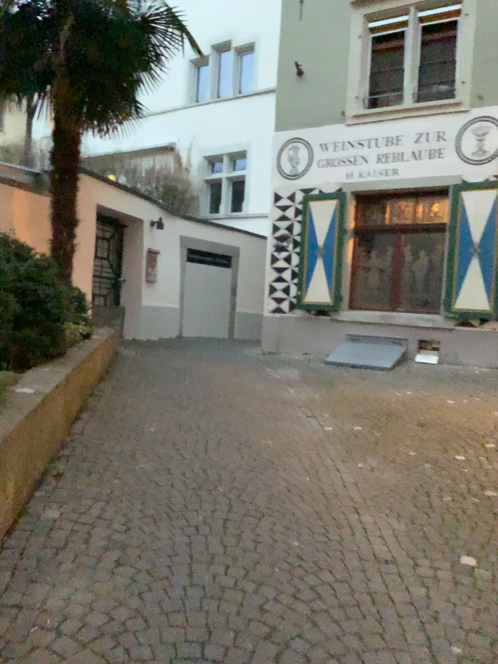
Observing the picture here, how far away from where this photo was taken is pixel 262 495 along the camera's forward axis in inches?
125

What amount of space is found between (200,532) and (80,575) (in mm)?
635

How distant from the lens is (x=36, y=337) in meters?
3.95

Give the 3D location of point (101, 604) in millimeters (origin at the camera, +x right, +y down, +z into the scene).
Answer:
(-530, 1009, 1999)

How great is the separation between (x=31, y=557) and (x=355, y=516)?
1.66 m

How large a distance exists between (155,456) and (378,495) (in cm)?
142

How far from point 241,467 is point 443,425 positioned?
7.04ft

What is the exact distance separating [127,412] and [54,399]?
1.39 meters

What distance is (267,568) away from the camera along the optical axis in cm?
238

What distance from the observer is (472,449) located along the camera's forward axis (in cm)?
423

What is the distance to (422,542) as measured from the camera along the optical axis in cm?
276

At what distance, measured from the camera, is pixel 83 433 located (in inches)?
152

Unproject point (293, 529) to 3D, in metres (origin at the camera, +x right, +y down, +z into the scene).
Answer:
(0.23, 1.03, 2.79)

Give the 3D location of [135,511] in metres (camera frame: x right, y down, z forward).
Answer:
(-0.57, 0.93, 2.77)

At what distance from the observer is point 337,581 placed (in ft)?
7.69

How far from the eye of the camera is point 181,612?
2018 mm

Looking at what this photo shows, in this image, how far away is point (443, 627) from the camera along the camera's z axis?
209 cm
